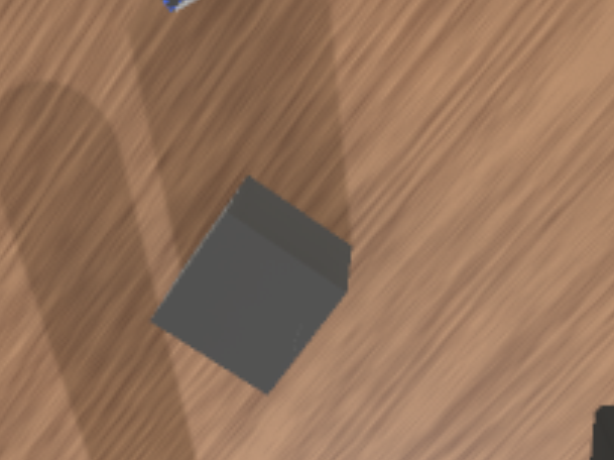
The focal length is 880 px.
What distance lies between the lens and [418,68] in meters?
0.19

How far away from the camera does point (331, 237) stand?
0.662 feet

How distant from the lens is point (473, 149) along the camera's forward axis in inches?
7.73

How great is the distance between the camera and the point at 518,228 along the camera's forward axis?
20.1cm

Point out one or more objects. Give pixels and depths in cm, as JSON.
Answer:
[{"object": "block", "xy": [258, 285], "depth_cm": 17.9}]

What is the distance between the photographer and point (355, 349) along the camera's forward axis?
0.703ft

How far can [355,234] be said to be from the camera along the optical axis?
205 millimetres

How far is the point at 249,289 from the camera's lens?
180 millimetres

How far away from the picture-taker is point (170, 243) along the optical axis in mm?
210
